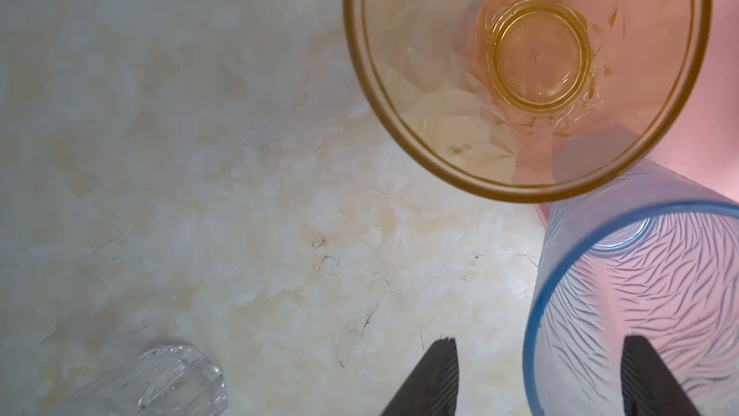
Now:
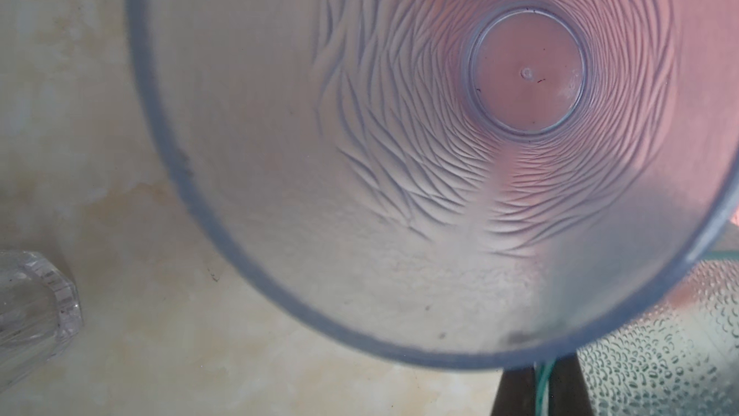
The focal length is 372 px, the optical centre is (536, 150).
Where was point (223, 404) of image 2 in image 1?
out of view
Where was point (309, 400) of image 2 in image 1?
out of view
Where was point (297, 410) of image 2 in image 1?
out of view
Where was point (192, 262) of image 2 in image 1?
[323, 352]
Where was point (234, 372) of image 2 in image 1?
out of view
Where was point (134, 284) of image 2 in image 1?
[273, 371]
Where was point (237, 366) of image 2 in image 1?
out of view
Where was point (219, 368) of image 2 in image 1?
out of view
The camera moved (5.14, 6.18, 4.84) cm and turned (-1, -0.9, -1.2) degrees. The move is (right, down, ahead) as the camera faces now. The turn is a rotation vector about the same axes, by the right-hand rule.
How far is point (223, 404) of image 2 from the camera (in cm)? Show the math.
Match in image 1: out of view, so can't triangulate
Depth by eye ≈ 22.5 cm
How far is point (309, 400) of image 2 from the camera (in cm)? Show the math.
Match in image 1: out of view, so can't triangulate
Depth by eye ≈ 22.2 cm
